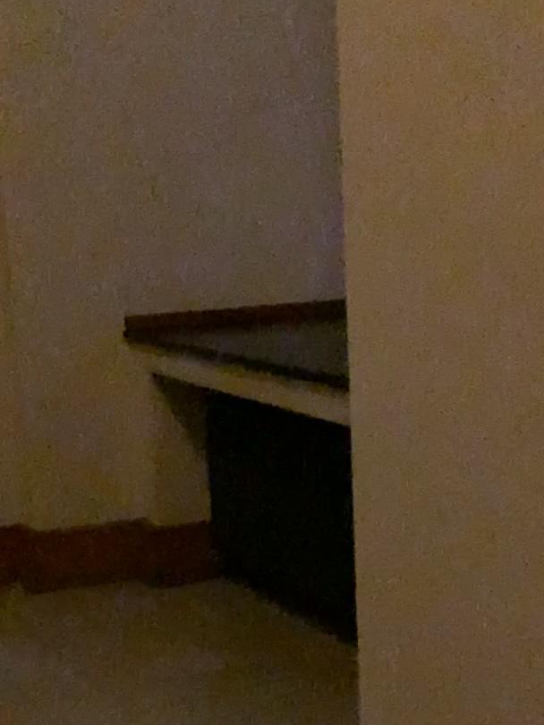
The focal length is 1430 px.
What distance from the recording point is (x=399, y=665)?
2848 millimetres

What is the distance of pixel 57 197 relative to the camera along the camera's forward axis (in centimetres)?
499

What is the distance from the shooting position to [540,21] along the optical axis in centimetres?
226

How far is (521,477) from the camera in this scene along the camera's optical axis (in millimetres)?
2416

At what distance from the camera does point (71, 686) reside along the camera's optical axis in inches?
159

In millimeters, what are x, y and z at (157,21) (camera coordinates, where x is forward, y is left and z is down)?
(5014, 386, -1147)

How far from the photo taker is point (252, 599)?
15.4ft

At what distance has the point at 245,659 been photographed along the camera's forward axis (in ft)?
13.8

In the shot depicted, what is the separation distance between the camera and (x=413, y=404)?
271 centimetres

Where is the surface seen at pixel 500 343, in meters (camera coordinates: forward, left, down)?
(2.43, -0.39, -0.03)

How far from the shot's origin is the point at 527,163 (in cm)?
232

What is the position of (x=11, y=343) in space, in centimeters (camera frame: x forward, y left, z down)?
(502, 91, -6)
